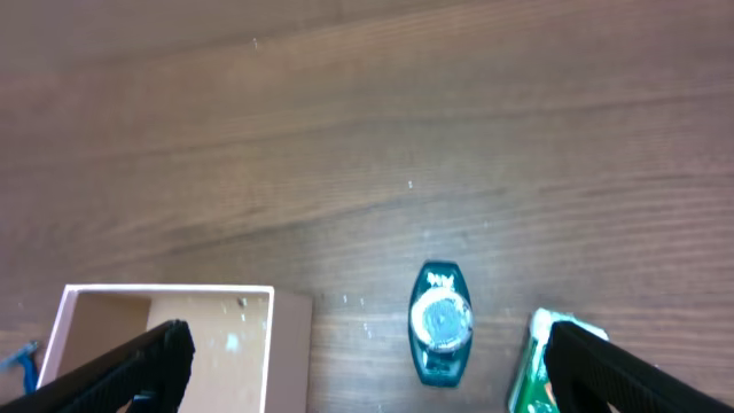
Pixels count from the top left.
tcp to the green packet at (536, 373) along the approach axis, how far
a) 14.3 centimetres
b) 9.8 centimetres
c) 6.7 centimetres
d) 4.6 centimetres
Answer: a
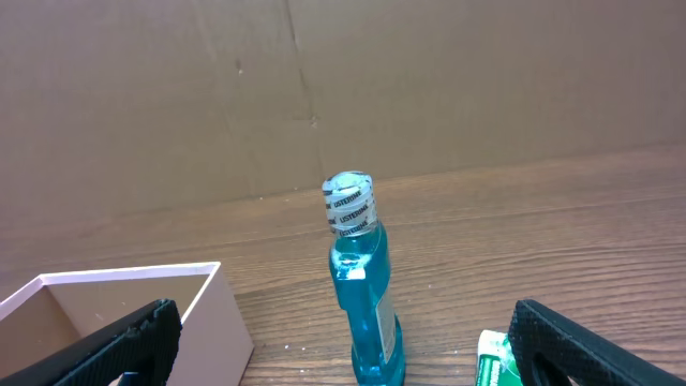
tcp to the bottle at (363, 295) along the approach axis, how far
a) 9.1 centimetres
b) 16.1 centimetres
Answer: a
